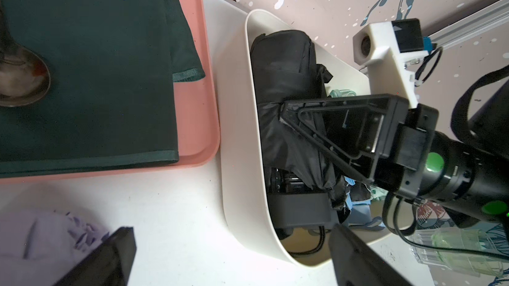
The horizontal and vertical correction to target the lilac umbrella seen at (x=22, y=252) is 10cm left and 1cm down.
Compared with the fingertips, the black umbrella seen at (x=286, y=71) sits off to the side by 5cm right.
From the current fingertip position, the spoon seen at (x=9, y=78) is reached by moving 15cm left, 5cm up and 7cm forward.
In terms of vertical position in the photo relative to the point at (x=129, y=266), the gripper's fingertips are further up.
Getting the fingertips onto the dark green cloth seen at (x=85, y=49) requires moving 13cm left, 6cm up and 12cm forward.
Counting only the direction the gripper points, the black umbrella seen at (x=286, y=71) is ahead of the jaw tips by 12cm.
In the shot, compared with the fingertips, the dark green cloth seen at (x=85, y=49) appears higher.
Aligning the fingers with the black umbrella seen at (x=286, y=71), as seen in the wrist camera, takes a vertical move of 4cm up.
